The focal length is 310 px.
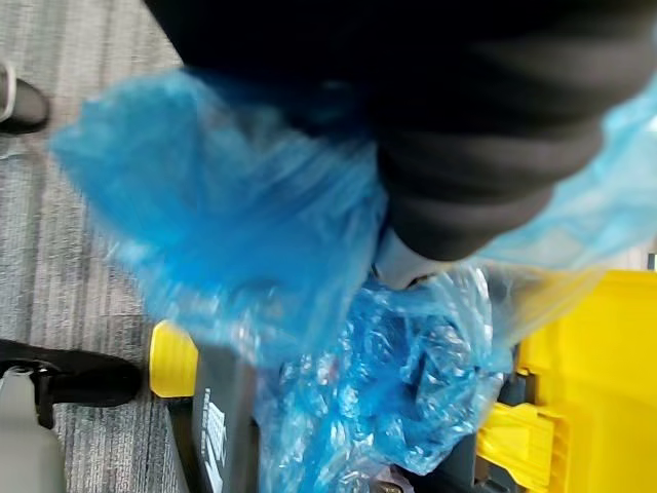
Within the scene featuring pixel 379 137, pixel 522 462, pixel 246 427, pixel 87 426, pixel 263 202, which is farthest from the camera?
pixel 87 426

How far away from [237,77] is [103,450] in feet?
2.116

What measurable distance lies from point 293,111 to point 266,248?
1.44 inches

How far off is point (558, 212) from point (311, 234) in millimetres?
83

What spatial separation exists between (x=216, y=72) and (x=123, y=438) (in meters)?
0.630

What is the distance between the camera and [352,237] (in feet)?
0.275

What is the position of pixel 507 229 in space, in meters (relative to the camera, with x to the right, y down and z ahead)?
(0.039, -0.006, 0.071)

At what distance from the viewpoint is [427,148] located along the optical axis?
5.7 cm

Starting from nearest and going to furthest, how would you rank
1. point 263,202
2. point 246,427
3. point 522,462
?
point 263,202 < point 246,427 < point 522,462

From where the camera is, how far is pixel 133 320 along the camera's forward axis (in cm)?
49.8

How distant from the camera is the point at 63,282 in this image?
1.512 feet

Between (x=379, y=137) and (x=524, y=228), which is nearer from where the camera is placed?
(x=379, y=137)

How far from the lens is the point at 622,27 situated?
0.037 metres

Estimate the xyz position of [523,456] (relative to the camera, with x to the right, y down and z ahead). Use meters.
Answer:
(0.175, 0.191, 0.292)

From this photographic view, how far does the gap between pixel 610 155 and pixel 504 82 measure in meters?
0.077

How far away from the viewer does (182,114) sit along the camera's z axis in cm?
8.1

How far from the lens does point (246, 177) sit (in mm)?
82

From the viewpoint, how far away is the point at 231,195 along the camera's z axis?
8.5 centimetres

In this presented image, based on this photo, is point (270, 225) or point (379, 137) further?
point (270, 225)

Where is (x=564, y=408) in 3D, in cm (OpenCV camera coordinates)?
(21.8, 14.8, 29.8)

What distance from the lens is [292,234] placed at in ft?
0.283

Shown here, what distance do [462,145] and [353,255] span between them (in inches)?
1.63
